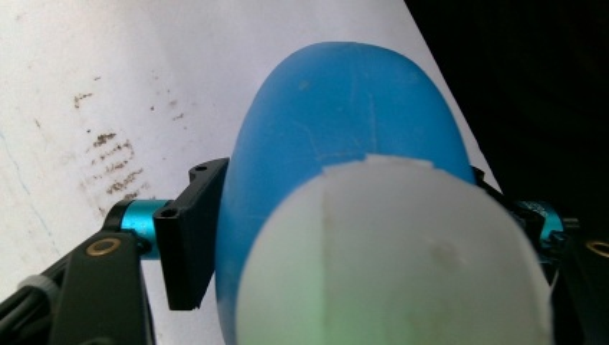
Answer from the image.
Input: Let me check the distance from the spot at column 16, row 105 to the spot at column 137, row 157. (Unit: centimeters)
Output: roughly 9.2 cm
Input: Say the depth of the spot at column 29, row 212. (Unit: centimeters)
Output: roughly 21.3 cm
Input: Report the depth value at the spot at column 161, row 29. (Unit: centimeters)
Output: roughly 22.1 cm
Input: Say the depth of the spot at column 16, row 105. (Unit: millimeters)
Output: roughly 216 mm
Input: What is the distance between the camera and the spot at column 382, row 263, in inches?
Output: roughly 2.5 in
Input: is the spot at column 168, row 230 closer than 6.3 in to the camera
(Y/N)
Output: Y
